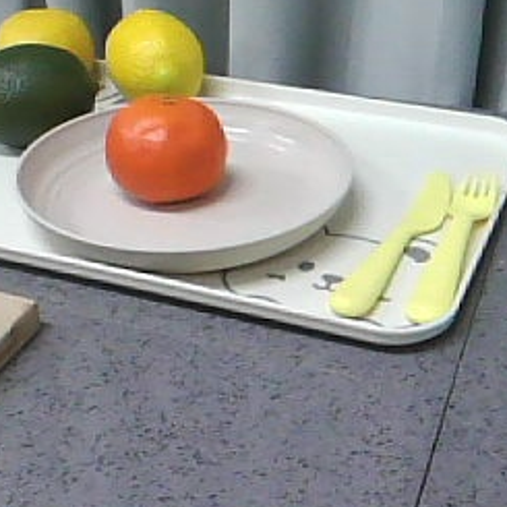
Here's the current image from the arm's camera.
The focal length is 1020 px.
Ignore everything else; how wide is the orange at column 164, row 139?
1: 6.9 cm 2: 11.0 cm
1
Find the real distance, not the image one, between the off-white plate at column 288, row 166 and the orange at column 164, row 139.
1: 16.2 cm 2: 37.4 cm 3: 10.7 cm 4: 24.6 cm
3
How much distance separates the camera from the orange at column 164, row 139?
1: 123.3 cm 2: 57.2 cm 3: 26.6 cm
2
